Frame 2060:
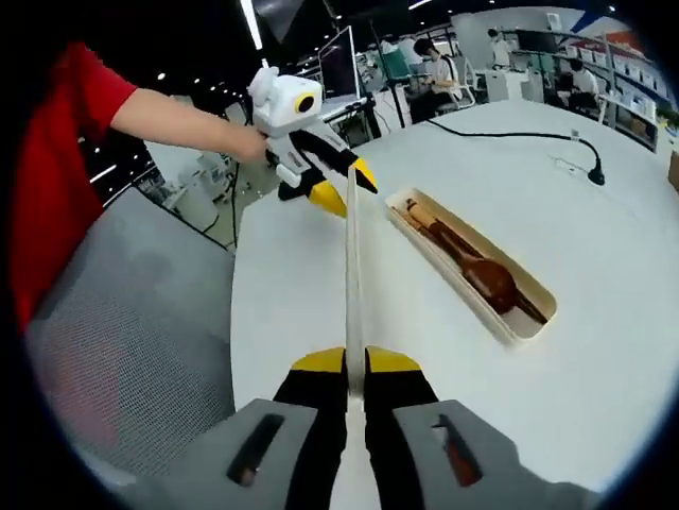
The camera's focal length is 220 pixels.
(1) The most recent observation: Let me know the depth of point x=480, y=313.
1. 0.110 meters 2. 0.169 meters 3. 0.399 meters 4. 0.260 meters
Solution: 2
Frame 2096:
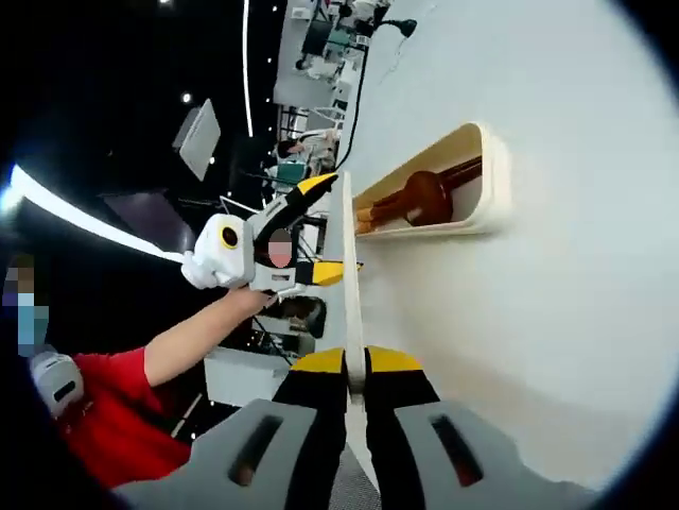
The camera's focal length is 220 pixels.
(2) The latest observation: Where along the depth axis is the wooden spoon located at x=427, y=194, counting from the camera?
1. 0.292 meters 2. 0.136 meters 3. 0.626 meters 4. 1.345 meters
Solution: 2
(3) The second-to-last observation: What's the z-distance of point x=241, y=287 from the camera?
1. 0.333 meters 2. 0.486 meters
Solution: 1
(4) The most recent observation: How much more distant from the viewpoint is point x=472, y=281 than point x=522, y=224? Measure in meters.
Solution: 0.029 meters
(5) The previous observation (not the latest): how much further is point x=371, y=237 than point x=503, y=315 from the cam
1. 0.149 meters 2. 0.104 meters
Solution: 1
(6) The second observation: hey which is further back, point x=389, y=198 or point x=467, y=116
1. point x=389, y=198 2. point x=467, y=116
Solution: 1
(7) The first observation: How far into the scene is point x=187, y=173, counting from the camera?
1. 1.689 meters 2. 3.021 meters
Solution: 2
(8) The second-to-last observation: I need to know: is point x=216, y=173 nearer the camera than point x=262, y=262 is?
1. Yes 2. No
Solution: 2
